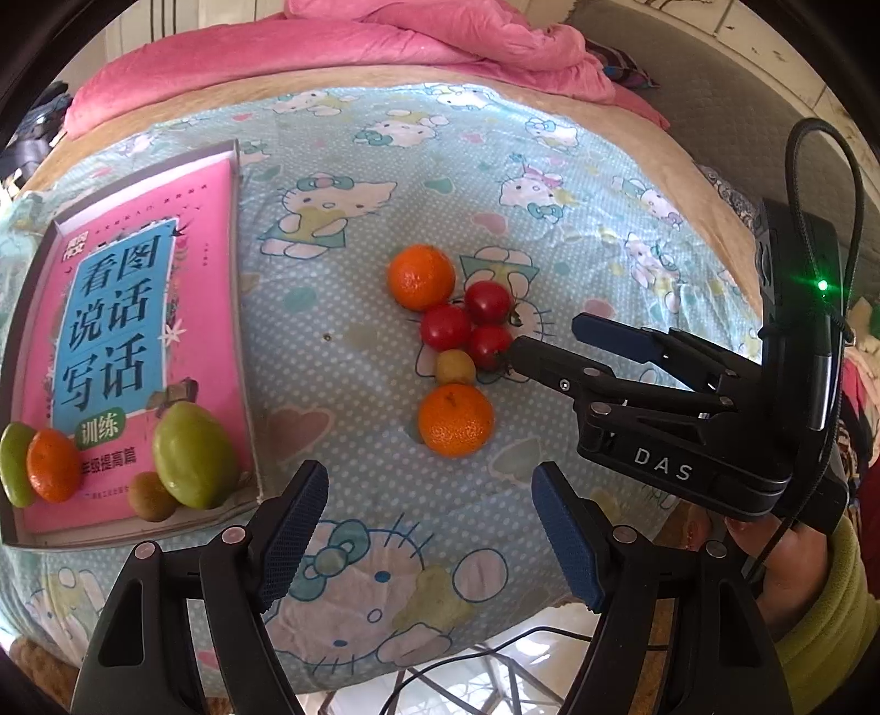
**Looking at a transparency of this image from its reverse side, is the green fruit @ <193, 455> to the left or right?
(A) right
(B) left**
(A) right

**Is the x-value of the orange @ <456, 421> larger than that of the green fruit @ <193, 455> in the image?
(A) no
(B) yes**
(B) yes

